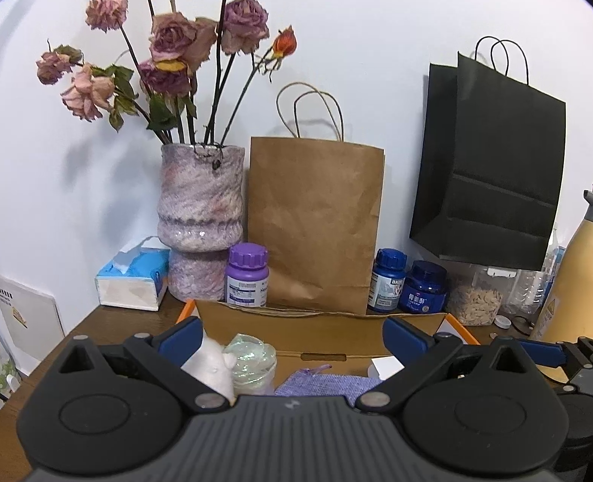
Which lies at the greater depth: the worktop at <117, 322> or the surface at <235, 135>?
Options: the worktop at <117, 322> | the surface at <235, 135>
the surface at <235, 135>
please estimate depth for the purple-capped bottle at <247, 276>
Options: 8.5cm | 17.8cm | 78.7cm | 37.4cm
37.4cm
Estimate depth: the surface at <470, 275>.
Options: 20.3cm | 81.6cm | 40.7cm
40.7cm
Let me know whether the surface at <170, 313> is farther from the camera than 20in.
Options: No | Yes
No
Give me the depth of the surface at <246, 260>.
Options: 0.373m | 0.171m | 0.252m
0.373m
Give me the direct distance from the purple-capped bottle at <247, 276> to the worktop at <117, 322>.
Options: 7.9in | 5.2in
7.9in
